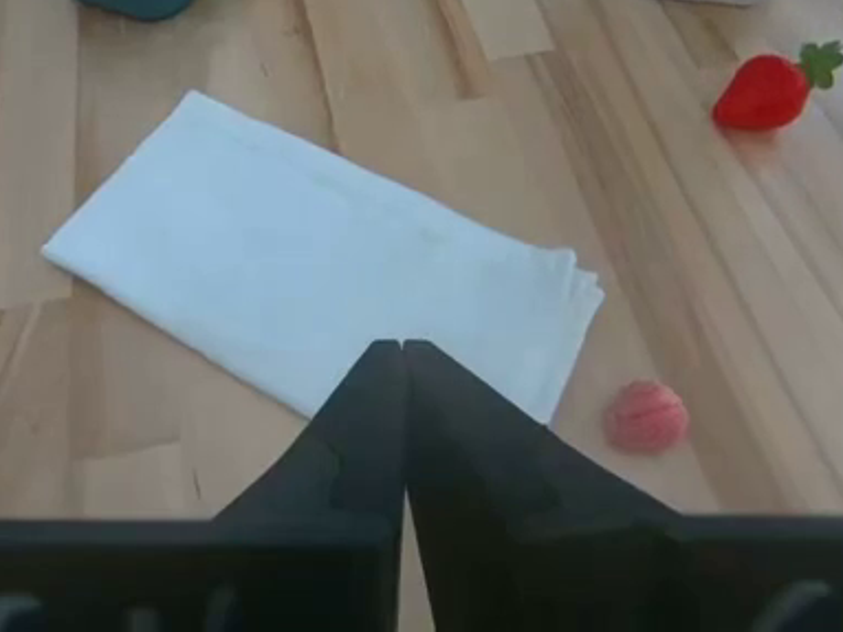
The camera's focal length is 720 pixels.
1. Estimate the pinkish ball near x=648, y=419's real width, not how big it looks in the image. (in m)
0.030 metres.
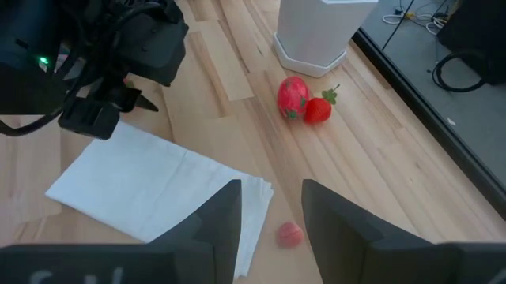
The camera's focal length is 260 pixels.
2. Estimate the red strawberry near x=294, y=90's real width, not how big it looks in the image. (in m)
0.042 metres.
